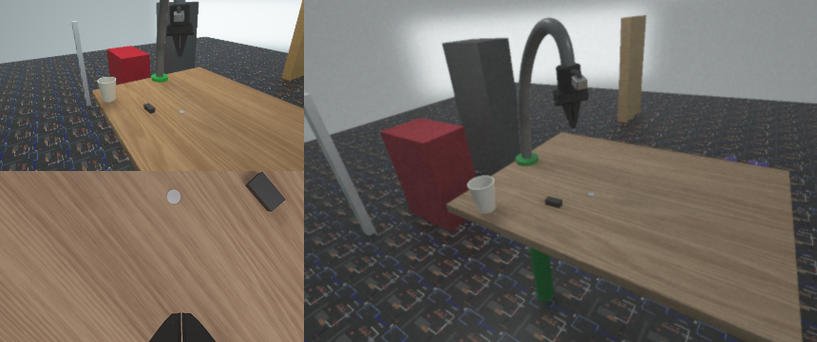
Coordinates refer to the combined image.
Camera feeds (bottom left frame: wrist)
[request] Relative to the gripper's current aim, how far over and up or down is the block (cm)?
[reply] 11.1 cm right; 9.5 cm up
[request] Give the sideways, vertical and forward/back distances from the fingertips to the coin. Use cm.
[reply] 0.9 cm left; 9.1 cm up; 19.1 cm forward
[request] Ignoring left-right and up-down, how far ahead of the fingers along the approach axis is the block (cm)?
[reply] Approx. 16.9 cm
